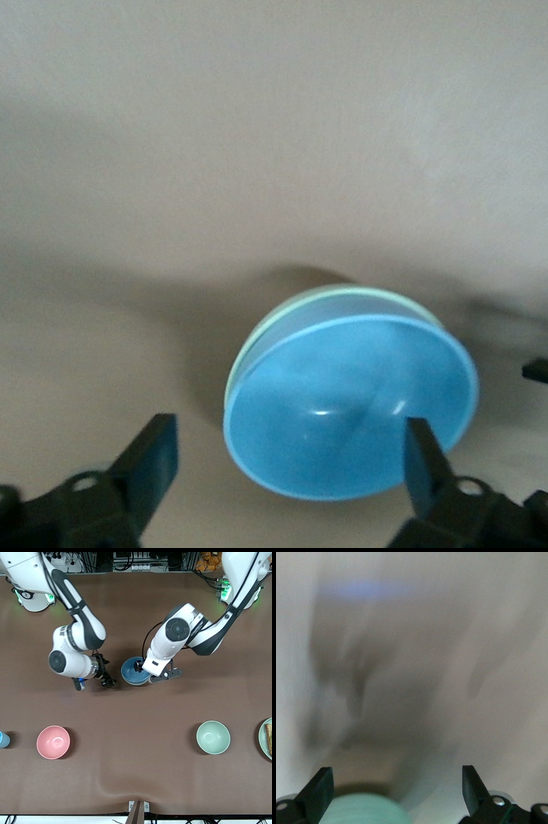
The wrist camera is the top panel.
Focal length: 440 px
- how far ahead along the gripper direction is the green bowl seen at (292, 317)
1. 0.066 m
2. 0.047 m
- 2
